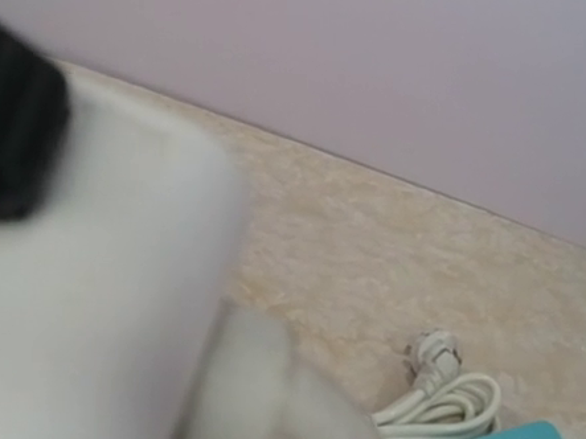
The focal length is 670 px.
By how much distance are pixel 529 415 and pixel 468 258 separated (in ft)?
0.52

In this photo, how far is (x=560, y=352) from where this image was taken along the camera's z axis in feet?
1.60

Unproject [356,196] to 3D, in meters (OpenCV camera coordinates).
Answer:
(0.056, -0.020, 0.593)

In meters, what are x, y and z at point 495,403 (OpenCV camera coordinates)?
(0.126, 0.115, 0.403)

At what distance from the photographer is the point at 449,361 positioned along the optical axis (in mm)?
408

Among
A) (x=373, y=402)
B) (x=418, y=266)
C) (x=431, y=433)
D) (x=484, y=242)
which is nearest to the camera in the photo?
(x=431, y=433)

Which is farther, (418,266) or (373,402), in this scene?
(418,266)

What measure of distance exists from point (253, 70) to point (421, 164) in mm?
179

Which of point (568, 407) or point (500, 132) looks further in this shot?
point (500, 132)

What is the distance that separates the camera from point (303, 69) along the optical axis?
60.4 cm

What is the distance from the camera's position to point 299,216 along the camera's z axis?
0.55 meters

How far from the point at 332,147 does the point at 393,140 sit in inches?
2.37

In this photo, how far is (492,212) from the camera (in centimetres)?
61.5

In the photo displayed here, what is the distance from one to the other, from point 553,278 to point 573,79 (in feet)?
0.55

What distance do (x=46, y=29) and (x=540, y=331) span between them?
56.4cm

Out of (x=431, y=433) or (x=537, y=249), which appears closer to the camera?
(x=431, y=433)

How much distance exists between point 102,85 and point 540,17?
420 millimetres

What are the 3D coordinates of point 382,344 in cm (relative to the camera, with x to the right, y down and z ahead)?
(6.2, 8.6, 45.9)

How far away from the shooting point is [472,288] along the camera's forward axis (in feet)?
1.72

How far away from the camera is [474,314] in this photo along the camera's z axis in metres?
0.50

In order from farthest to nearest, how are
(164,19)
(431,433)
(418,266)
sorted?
(164,19)
(418,266)
(431,433)

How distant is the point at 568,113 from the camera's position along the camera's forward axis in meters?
0.54

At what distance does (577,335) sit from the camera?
506 millimetres
